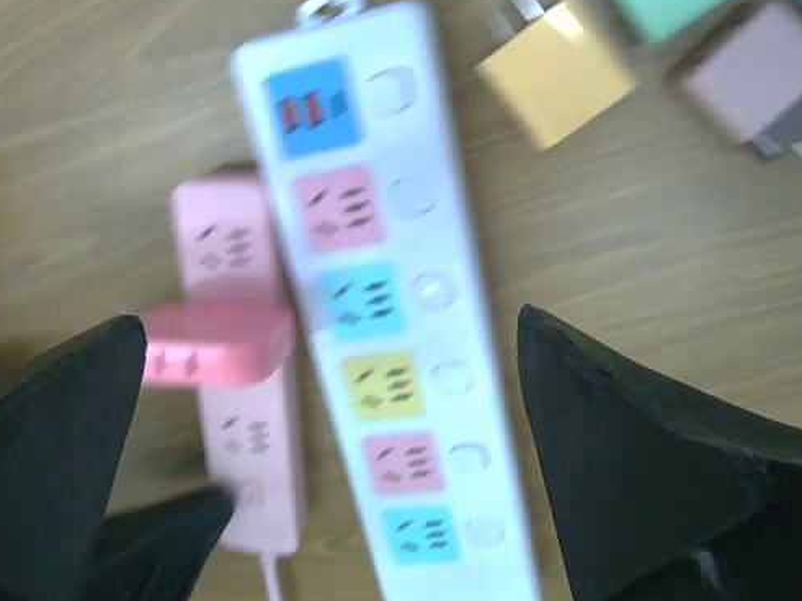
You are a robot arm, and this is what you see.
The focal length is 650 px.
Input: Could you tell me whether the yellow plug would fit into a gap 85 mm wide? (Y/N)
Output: Y
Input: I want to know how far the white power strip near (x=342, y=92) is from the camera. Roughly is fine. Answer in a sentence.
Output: From the lens, the white power strip near (x=342, y=92) is about 249 mm away.
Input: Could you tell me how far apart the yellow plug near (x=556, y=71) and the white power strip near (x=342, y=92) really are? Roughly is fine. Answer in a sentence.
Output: A string stretched from the yellow plug near (x=556, y=71) to the white power strip near (x=342, y=92) would measure 80 mm.
